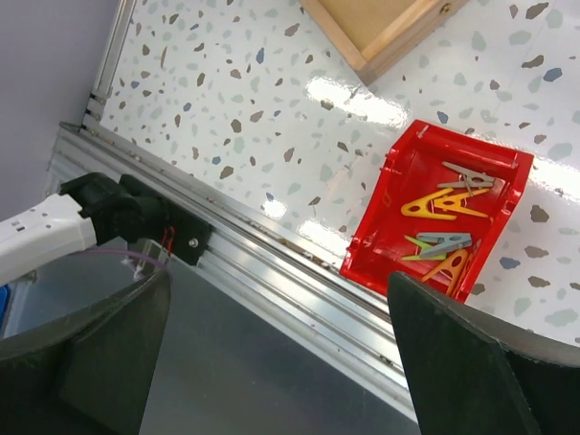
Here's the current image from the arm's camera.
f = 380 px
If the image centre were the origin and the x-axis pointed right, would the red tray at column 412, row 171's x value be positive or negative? Positive.
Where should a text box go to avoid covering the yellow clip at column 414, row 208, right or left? Left.
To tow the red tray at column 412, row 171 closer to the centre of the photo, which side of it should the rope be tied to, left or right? Left.
